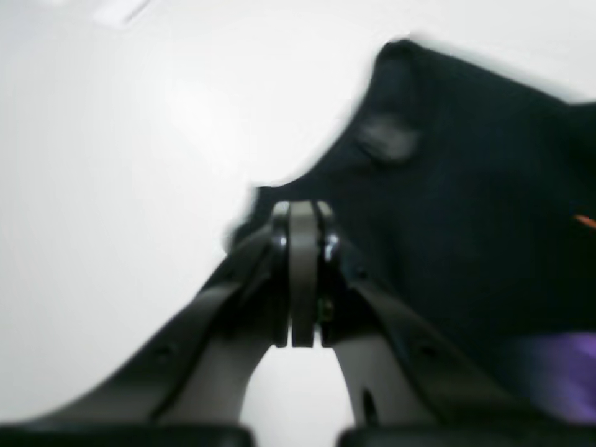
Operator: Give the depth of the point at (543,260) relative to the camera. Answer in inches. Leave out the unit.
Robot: 7.1
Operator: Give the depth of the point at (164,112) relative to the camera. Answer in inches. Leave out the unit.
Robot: 12.5
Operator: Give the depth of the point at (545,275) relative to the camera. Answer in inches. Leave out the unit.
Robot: 7.0
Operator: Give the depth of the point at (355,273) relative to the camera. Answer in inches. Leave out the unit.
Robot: 3.4
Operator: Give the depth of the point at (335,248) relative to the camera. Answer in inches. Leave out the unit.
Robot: 3.7
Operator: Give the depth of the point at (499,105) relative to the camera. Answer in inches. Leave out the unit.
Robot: 8.6
